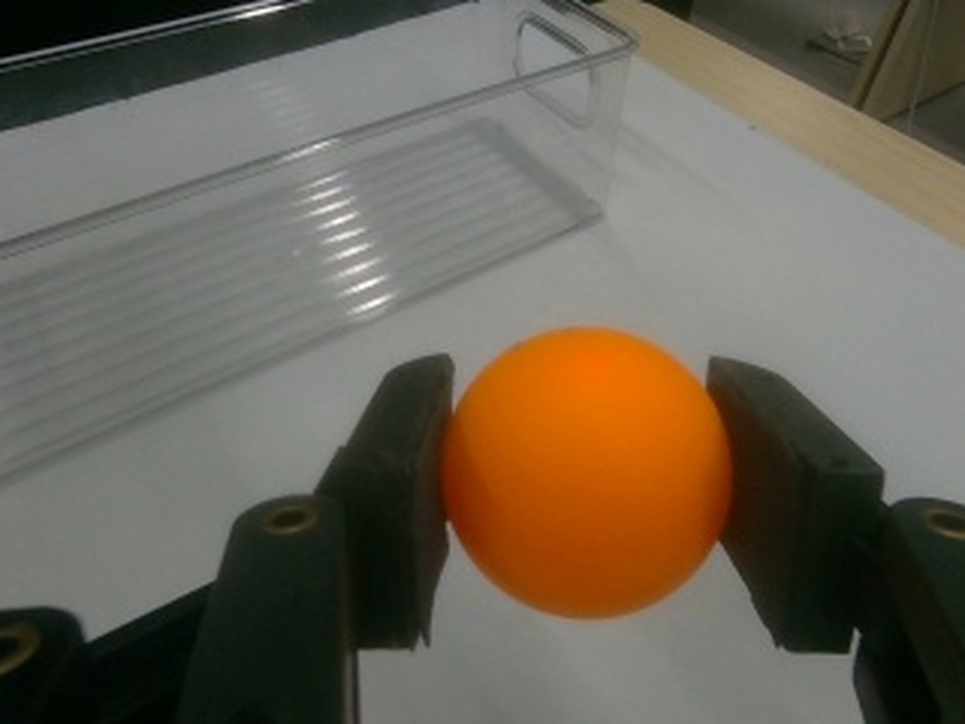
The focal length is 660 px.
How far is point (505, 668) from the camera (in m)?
0.16
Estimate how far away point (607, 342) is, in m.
0.08
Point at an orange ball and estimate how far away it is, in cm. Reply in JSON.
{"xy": [586, 450], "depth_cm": 6.8}
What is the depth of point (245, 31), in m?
0.24
